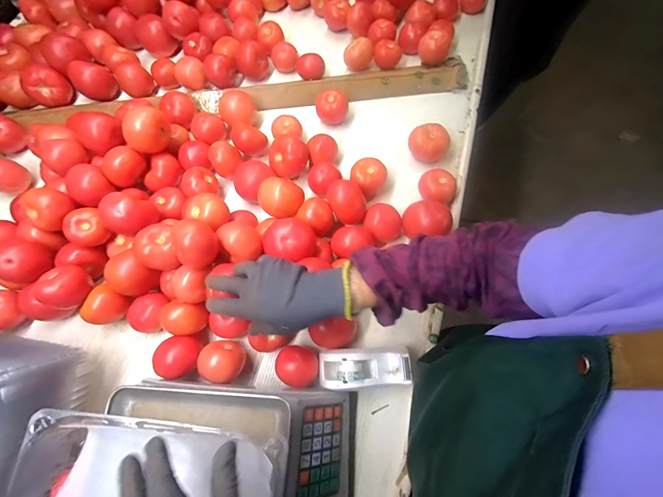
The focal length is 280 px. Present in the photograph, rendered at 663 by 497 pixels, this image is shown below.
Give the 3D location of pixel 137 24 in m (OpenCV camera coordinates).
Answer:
(-0.463, -0.536, 0.678)

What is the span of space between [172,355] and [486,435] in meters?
0.424

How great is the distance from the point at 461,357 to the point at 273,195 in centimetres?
37.4

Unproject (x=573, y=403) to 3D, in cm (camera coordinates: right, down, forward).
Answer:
(14.7, 9.4, 17.3)

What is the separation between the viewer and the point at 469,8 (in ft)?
2.386

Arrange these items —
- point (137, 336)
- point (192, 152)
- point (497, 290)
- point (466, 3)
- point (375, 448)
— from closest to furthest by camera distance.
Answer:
point (497, 290) → point (375, 448) → point (137, 336) → point (192, 152) → point (466, 3)

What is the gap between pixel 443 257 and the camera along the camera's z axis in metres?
0.301

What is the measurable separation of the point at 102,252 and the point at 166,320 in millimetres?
203

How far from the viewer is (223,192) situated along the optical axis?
0.595 metres

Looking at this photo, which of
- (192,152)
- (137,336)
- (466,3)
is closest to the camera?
(137,336)

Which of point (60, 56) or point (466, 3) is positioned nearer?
point (60, 56)

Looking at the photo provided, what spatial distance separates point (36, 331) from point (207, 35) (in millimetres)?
730

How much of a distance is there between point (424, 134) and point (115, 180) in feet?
1.926

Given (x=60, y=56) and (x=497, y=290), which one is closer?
(x=497, y=290)

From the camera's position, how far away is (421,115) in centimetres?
65.9

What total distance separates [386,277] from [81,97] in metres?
0.852

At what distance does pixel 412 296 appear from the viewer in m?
0.308

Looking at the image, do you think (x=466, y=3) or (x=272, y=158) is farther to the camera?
(x=466, y=3)

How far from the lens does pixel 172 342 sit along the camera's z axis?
44.6 centimetres

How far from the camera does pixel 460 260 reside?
0.962 feet

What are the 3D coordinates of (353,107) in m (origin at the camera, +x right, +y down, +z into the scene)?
(0.049, -0.318, 0.639)

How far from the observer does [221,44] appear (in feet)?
2.167

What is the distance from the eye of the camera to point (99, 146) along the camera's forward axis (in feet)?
1.739
